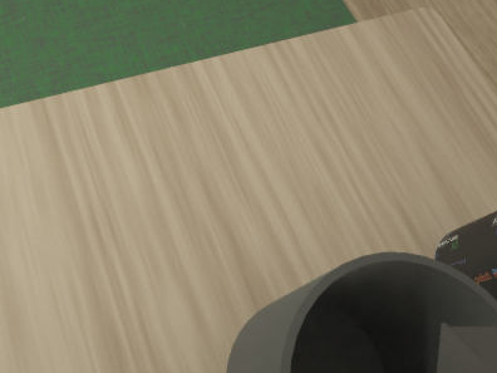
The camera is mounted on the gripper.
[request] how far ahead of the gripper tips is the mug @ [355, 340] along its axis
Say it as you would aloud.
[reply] One hundred thirty-six millimetres.
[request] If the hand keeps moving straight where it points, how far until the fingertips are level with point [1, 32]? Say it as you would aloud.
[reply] Two hundred twenty millimetres.
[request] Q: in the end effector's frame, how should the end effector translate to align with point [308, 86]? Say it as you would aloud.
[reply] Right by seventy-three millimetres; up by fifty-eight millimetres.
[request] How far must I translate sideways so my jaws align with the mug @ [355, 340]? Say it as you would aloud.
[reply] Right by eighty-four millimetres.
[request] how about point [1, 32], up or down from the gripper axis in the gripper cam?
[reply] Up.
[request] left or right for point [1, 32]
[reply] Left.
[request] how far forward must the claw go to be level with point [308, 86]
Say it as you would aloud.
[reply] Two hundred twenty-nine millimetres.
